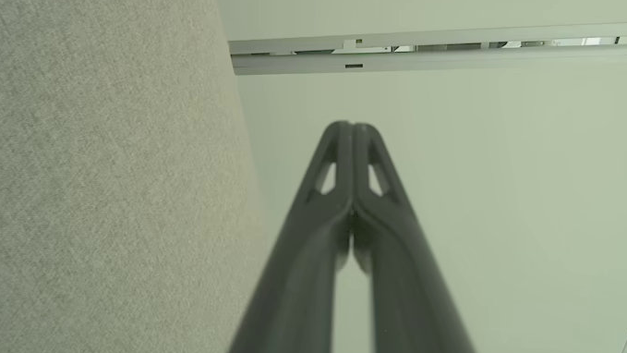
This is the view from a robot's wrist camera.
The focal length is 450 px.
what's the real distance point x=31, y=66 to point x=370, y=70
73.8 cm
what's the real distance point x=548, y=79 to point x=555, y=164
21.6 cm
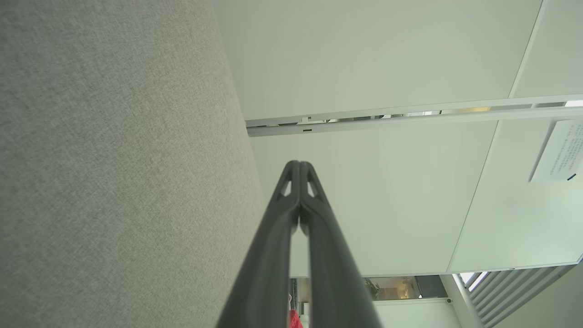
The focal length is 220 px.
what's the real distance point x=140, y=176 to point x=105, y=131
4.6 cm
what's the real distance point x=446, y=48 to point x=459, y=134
34.4 cm
